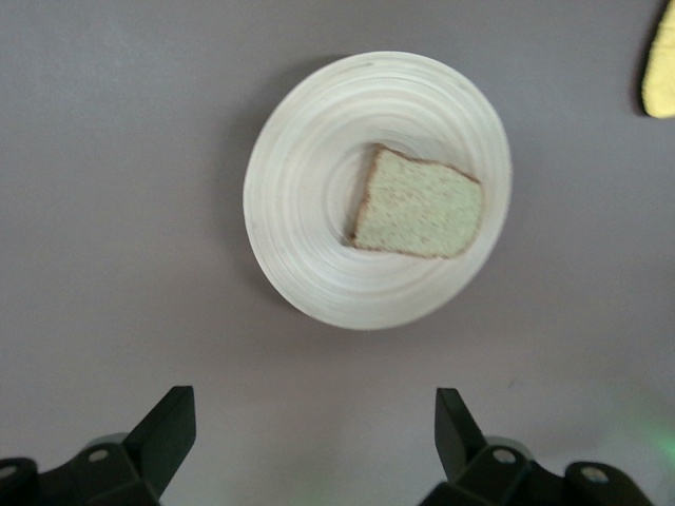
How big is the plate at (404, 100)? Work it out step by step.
Physical size: about 30.0 cm
Edge pixels: (313, 316), (440, 63)
Apparent size = sqrt((440 - 313)^2 + (316 - 63)^2) = 283 px
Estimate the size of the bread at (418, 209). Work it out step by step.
Physical size: about 14.1 cm
Edge pixels: (364, 194), (479, 226)
Apparent size = sqrt((479 - 364)^2 + (226 - 194)^2) = 119 px
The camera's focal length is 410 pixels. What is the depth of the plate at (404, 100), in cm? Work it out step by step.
Depth = focal length * physical size / apparent size = 410 * 30.0 / 283 = 43.5 cm
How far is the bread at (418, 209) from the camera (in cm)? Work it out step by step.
Depth = focal length * physical size / apparent size = 410 * 14.1 / 119 = 48.6 cm
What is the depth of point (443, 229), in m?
0.475
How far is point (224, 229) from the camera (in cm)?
45.0
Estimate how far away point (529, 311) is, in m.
0.603
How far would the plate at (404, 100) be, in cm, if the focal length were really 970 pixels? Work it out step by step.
Depth = focal length * physical size / apparent size = 970 * 30.0 / 283 = 102.8 cm
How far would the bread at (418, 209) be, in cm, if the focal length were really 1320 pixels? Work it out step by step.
Depth = focal length * physical size / apparent size = 1320 * 14.1 / 119 = 156.4 cm
